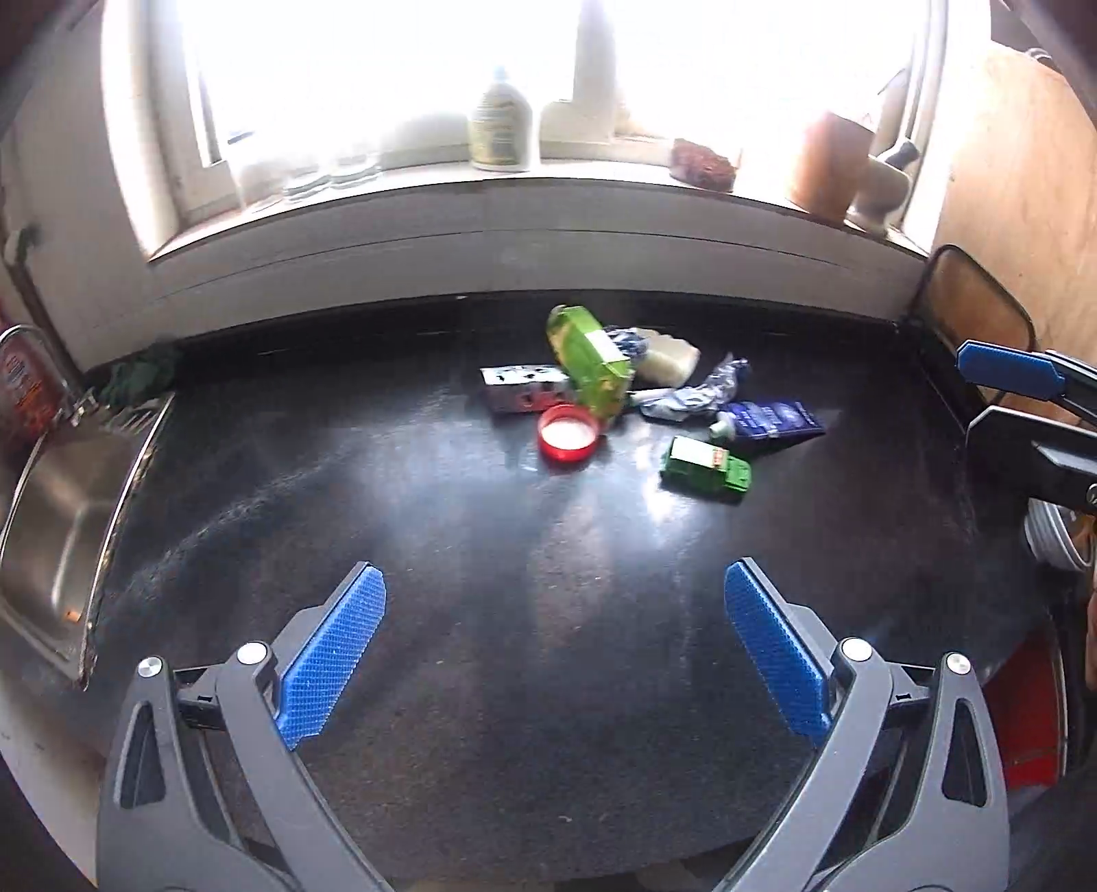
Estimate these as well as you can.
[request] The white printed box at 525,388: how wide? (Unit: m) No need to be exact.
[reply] 0.05 m.
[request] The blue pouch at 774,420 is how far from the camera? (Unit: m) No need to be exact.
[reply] 0.37 m.
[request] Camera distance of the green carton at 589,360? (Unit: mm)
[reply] 363 mm.
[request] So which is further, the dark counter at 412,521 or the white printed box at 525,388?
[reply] The white printed box.
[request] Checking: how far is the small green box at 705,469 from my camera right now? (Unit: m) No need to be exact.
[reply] 0.33 m.
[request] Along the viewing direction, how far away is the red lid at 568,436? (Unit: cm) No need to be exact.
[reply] 37 cm.
